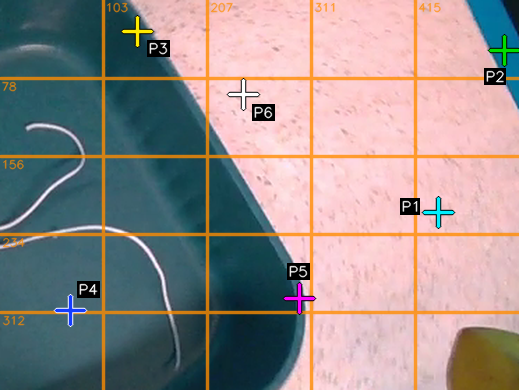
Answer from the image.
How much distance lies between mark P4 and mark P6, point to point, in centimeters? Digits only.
18.7
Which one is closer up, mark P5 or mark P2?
mark P5
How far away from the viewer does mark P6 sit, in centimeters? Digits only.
38.1
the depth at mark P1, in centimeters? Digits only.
44.5
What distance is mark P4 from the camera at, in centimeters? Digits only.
28.4
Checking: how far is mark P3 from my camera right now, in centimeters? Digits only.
27.8
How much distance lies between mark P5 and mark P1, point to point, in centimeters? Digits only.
20.5
